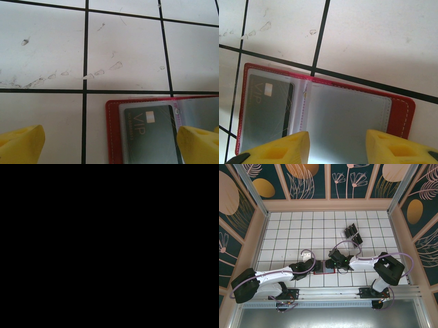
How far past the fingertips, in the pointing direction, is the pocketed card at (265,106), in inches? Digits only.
1.5

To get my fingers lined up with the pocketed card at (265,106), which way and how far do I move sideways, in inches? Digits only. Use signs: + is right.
-2.5

